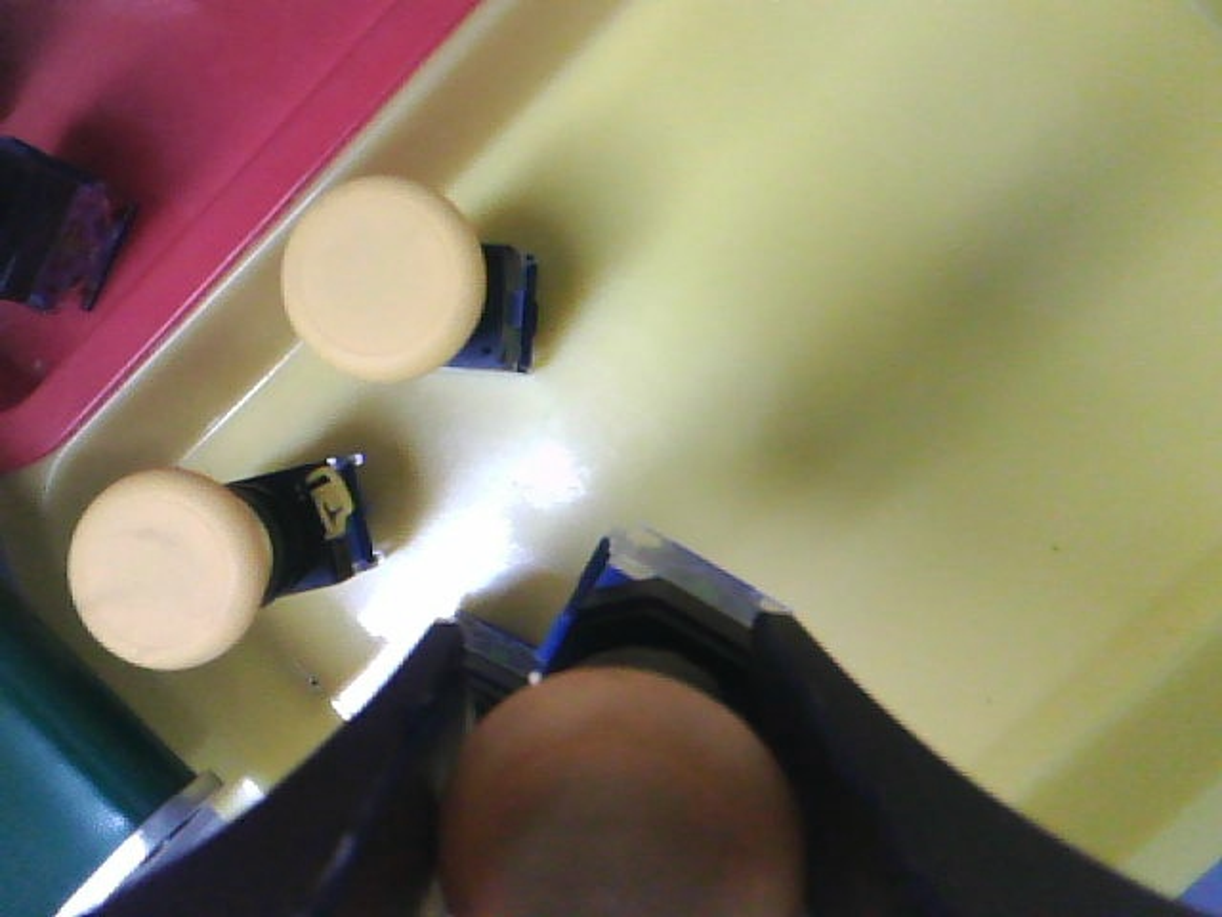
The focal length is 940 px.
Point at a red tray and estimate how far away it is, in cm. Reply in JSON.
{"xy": [210, 106], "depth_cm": 25.3}
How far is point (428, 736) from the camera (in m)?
0.088
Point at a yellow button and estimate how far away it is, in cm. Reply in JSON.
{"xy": [384, 285], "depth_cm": 17.4}
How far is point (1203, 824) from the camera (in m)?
0.210
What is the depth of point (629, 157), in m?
0.245
